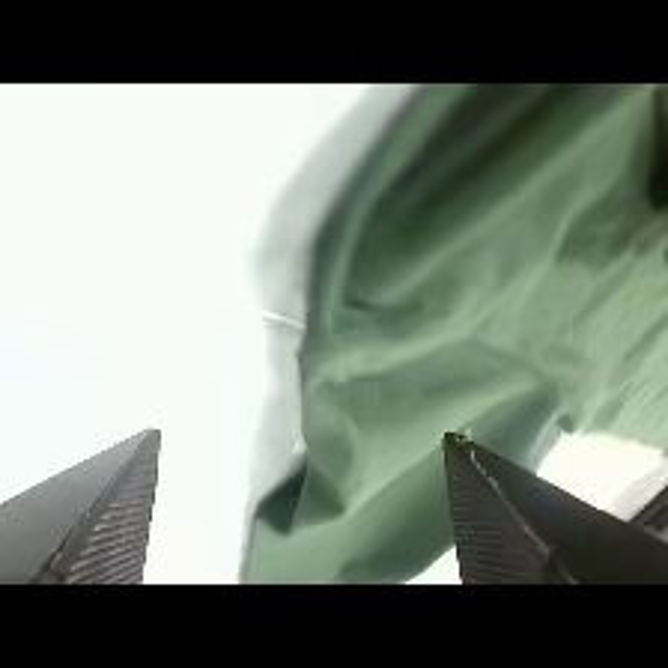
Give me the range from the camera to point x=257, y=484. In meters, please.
roughly 0.250 m
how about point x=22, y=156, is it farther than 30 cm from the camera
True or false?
false
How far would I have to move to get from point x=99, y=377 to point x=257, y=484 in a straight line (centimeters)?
roughly 9.2 cm
